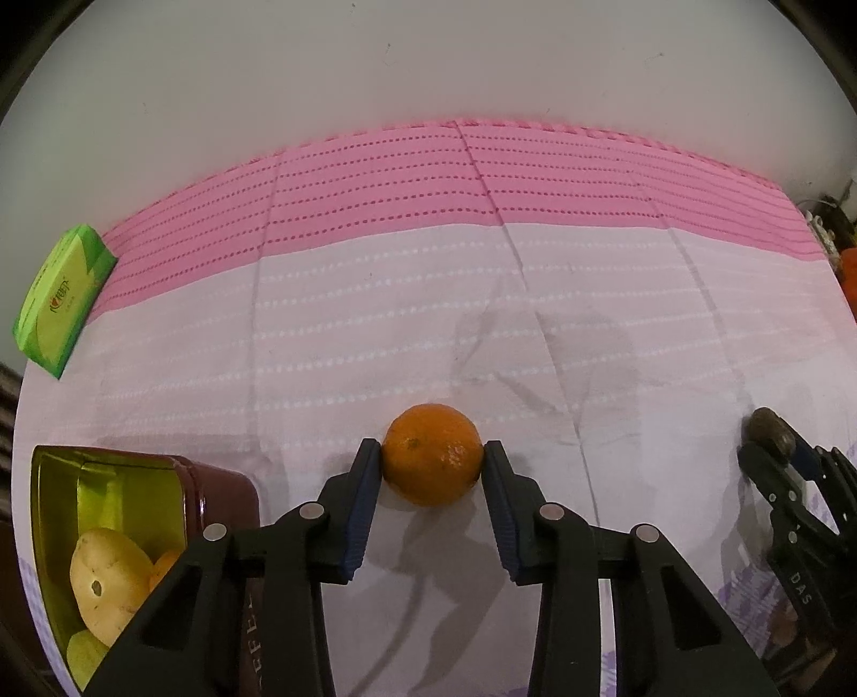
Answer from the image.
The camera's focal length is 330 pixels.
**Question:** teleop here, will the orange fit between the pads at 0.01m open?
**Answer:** no

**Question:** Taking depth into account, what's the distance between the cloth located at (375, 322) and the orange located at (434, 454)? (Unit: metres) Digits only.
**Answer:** 0.079

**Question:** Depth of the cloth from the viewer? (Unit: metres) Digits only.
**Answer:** 0.159

